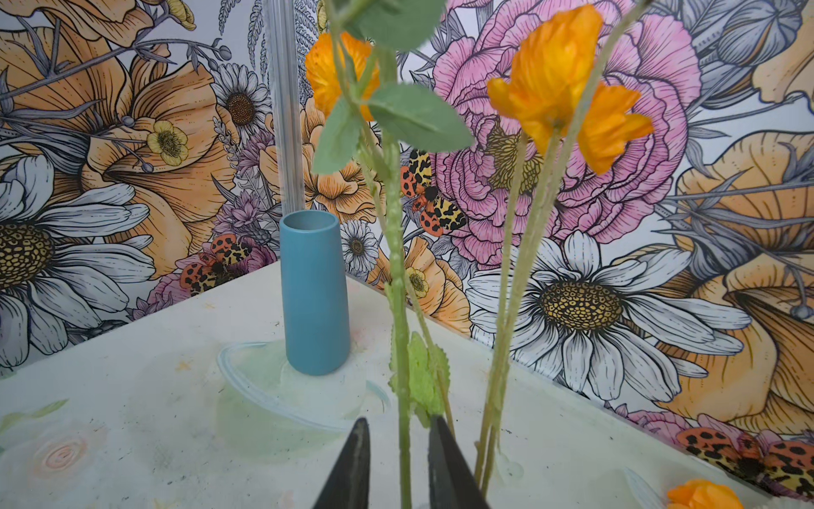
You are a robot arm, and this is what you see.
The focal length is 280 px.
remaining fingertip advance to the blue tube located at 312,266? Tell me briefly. Around 24.3 cm forward.
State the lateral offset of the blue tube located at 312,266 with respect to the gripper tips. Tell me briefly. 10.8 cm to the left, approximately.
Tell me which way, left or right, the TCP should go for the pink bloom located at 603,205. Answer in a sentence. That's right.
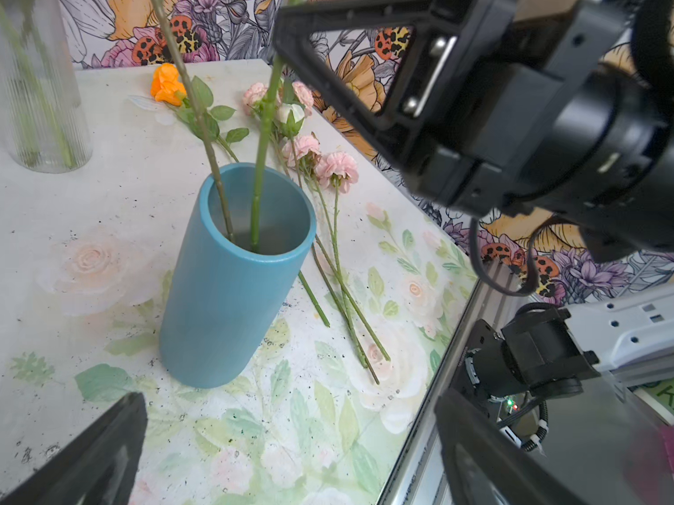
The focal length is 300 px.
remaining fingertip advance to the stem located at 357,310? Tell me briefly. Around 26.9 cm forward.
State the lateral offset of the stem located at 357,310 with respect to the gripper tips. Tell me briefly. 8.9 cm to the right, approximately.
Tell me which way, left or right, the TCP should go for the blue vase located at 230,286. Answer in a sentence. That's left.
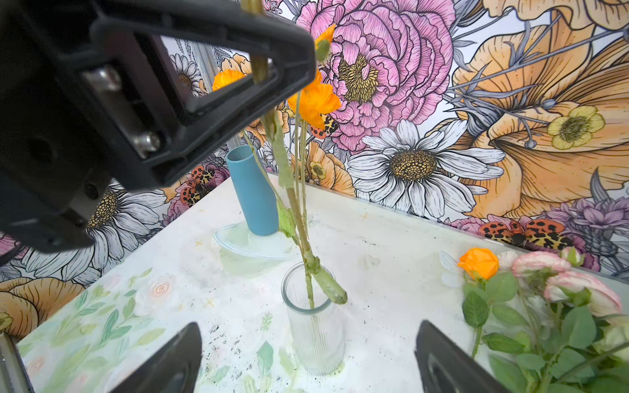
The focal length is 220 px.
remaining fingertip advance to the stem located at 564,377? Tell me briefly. Around 10.8 cm forward.
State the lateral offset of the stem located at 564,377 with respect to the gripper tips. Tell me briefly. 34.4 cm to the right, approximately.
